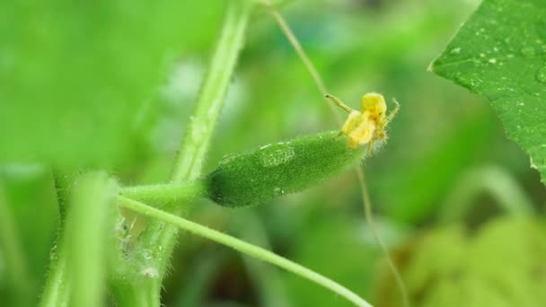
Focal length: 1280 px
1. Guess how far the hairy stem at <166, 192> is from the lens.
40.2 centimeters
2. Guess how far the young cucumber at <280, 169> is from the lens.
40.0 centimeters
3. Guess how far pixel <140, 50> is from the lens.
32.5 centimeters
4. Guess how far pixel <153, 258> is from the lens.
40.8 centimeters
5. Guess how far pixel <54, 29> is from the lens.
31.9 centimeters
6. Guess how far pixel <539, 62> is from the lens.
42.0 centimeters
